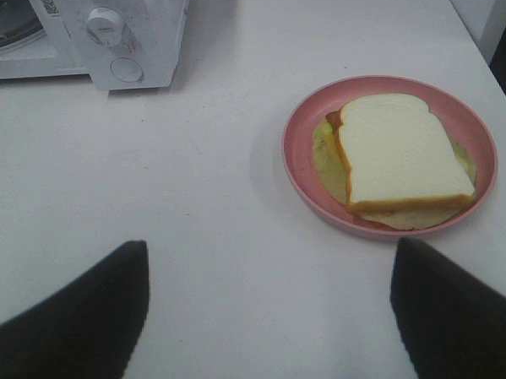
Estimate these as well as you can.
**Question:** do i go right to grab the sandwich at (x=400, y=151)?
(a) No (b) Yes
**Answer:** (b)

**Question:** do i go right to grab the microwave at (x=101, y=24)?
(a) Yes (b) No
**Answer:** (b)

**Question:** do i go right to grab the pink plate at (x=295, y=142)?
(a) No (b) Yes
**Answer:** (b)

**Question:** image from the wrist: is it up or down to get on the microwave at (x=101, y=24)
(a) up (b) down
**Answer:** (a)

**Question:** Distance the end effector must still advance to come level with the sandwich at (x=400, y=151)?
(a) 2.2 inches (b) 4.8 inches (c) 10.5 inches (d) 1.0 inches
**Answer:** (c)

